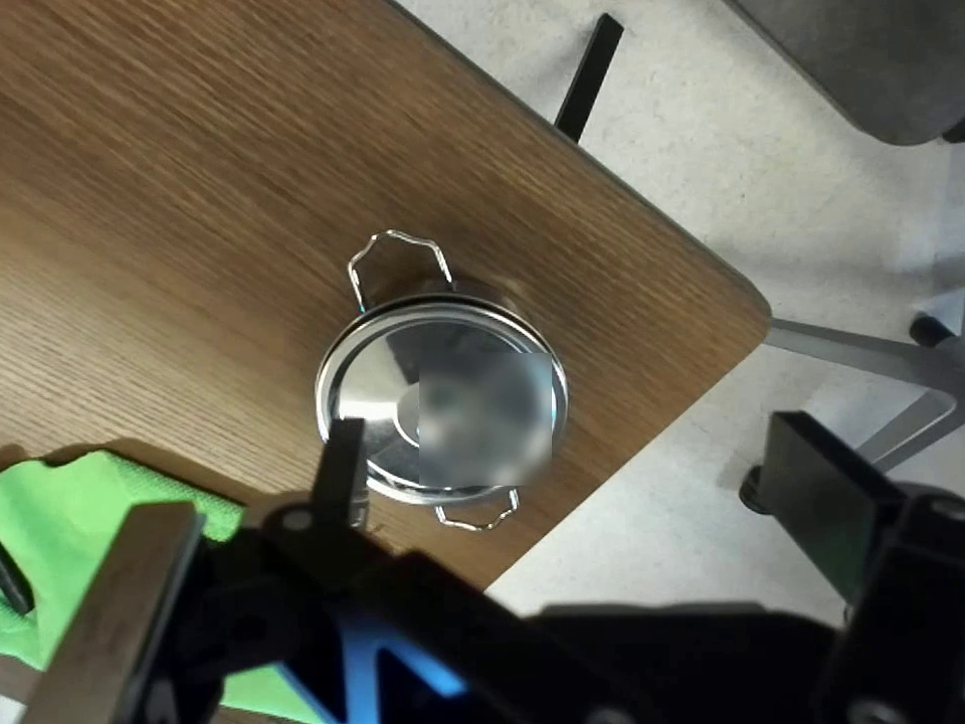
1. Teleop here, how wide is the lid so I can set the jaws?
98 millimeters.
2. In the actual world, the lid @ (441, 368) is how far from the green cloth @ (53, 509)?
218 millimeters.
